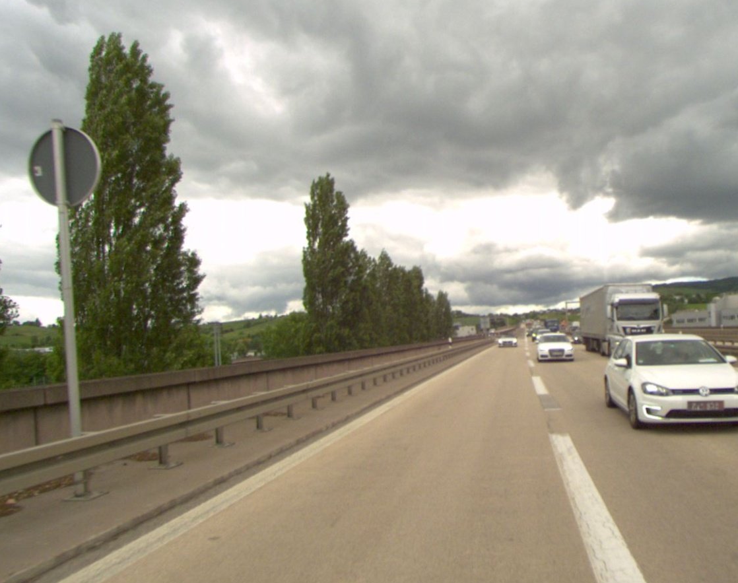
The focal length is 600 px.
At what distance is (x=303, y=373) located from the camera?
14880 millimetres

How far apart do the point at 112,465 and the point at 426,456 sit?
3.80 meters

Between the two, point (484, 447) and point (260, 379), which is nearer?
point (484, 447)

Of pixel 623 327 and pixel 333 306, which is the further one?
pixel 333 306

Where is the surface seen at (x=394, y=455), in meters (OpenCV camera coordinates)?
(0.43, 2.32, 8.45)

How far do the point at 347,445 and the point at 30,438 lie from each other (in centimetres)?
405

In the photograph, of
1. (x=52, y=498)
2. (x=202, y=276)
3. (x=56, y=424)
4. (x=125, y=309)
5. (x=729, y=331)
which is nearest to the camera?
(x=52, y=498)

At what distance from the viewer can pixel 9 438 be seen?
6858mm

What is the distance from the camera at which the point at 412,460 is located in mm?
7967

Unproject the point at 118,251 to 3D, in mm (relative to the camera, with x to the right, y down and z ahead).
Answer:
(-9921, -1549, 27859)

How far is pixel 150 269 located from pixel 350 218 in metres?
31.6

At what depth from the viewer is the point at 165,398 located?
941cm

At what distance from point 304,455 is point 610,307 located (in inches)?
980

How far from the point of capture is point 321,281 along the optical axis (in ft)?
184

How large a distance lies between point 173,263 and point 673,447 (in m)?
23.6

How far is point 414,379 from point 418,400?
577 cm

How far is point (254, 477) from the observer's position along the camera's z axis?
7686 millimetres

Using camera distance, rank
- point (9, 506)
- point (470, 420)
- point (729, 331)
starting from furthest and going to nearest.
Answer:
1. point (729, 331)
2. point (470, 420)
3. point (9, 506)

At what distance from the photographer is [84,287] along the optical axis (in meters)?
27.9

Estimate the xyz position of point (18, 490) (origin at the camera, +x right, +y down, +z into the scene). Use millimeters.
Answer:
(-2631, 1571, 5214)

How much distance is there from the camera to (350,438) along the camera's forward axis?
1012 centimetres

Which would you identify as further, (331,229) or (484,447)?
(331,229)

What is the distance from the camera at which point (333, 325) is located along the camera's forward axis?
177 feet
